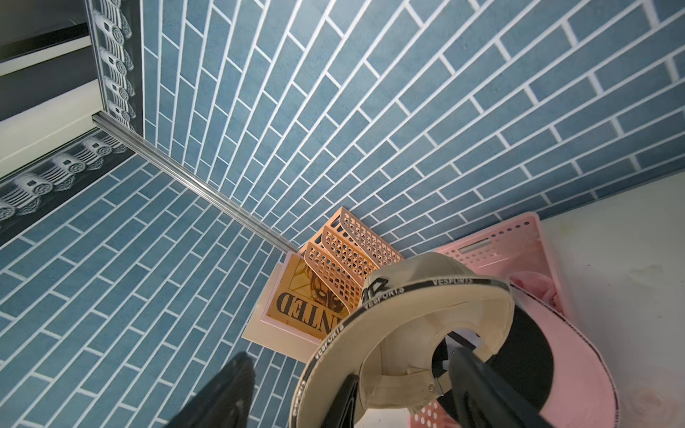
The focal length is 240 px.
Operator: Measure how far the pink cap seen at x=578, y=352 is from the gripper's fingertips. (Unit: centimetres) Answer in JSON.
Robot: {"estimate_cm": 31.6}
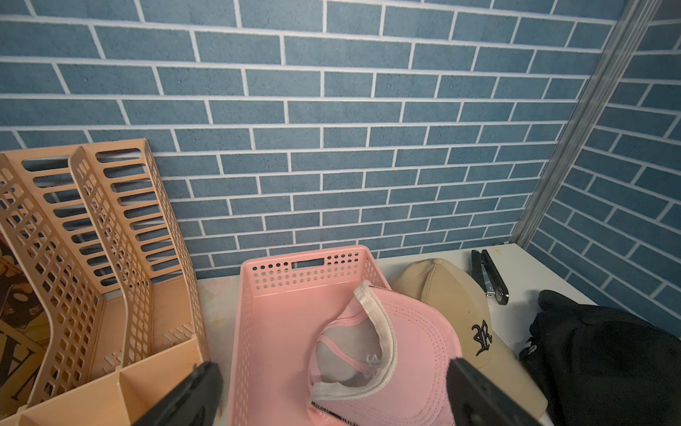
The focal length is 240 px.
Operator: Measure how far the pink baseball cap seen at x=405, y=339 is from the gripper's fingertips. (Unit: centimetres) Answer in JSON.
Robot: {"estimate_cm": 25.4}
